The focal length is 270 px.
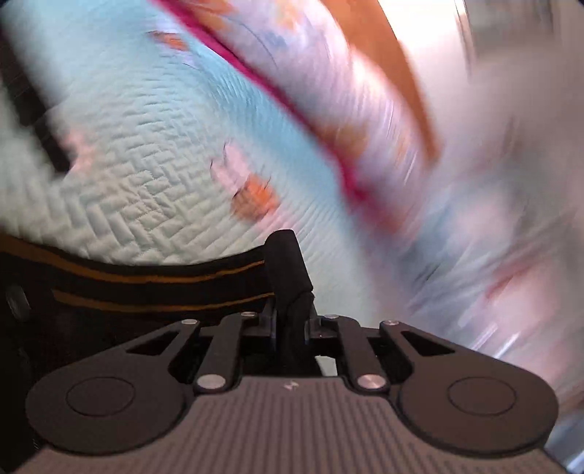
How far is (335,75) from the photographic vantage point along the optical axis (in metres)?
0.543

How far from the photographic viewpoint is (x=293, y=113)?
0.623 metres

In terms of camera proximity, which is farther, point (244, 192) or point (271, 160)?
point (271, 160)

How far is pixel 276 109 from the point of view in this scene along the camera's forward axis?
55.8 centimetres

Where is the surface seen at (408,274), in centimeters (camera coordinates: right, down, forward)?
(53.3, 15.9, 117.3)

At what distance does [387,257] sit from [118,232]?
0.894 metres

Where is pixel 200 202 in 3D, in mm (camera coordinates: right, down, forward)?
(-98, -39, 275)

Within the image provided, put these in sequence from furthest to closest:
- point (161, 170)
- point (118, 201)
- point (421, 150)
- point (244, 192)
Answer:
point (421, 150) → point (244, 192) → point (161, 170) → point (118, 201)

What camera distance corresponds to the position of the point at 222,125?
36.9 centimetres

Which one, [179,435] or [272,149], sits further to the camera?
[272,149]

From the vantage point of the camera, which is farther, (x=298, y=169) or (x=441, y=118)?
(x=441, y=118)

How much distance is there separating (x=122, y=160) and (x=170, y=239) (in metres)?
0.088

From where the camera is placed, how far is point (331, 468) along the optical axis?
0.033 m

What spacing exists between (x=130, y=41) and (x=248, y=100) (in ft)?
0.860

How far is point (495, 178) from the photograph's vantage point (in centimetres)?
173.7

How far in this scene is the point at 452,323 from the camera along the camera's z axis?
166.7cm

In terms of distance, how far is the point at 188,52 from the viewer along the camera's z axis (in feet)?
1.179

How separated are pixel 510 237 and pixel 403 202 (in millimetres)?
1376

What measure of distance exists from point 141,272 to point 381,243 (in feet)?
2.961

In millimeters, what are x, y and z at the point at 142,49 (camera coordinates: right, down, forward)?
(-212, -267, 266)

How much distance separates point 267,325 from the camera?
0.097 meters

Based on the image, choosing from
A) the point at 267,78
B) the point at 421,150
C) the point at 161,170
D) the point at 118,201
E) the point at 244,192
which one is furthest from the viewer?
the point at 421,150

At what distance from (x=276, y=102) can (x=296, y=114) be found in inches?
2.99
